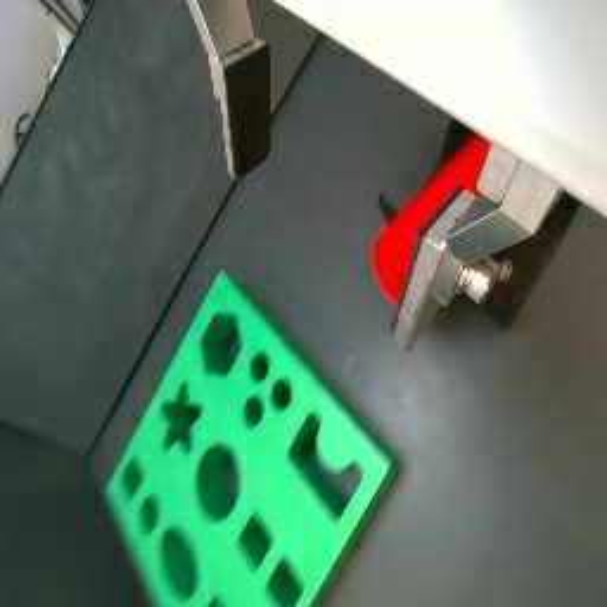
### How far is the spot at (344, 186) from where the picture was taken? Reply in plain English.
The spot at (344, 186) appears at a camera distance of 41.4cm.

### From the spot at (366, 96), how far is the spot at (344, 186)? Reply in plain English.
distance from the spot at (366, 96) to the spot at (344, 186) is roughly 8.4cm

### I want to know how far the spot at (276, 510) is from the camera. Reply in plain English.
Relative to the camera, the spot at (276, 510) sits at a depth of 32.8cm.

